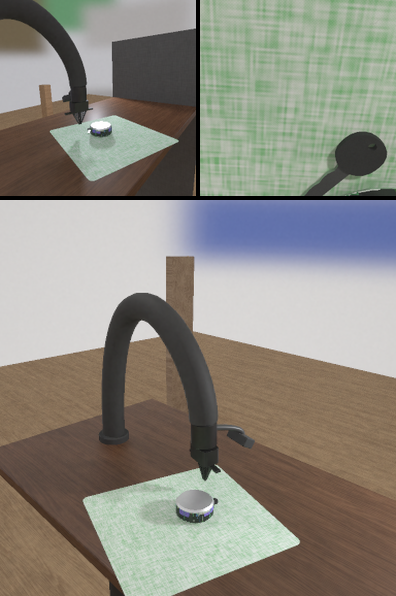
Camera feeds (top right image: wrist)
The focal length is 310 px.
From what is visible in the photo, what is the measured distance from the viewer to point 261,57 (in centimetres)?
12.2

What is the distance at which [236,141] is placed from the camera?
0.140 m

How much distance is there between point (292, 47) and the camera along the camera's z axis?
0.394ft

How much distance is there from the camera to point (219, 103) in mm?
130

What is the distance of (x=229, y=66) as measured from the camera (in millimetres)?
123

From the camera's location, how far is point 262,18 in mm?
115

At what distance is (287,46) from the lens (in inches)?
4.72
